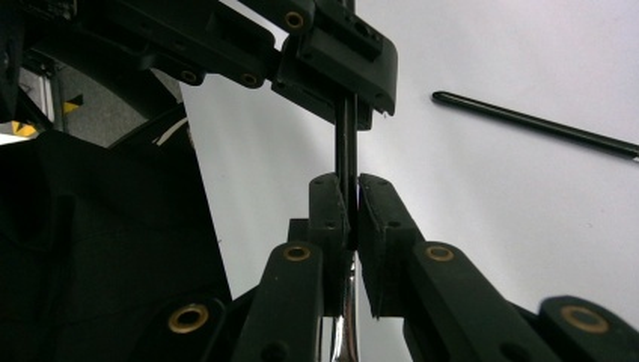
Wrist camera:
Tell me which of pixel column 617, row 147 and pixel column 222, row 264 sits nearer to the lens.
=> pixel column 617, row 147
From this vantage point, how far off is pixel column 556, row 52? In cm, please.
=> 18 centimetres
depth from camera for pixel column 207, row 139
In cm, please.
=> 23 centimetres
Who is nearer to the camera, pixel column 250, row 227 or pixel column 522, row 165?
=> pixel column 522, row 165
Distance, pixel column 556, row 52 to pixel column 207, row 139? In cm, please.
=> 22 centimetres
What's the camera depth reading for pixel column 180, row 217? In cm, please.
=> 25 centimetres
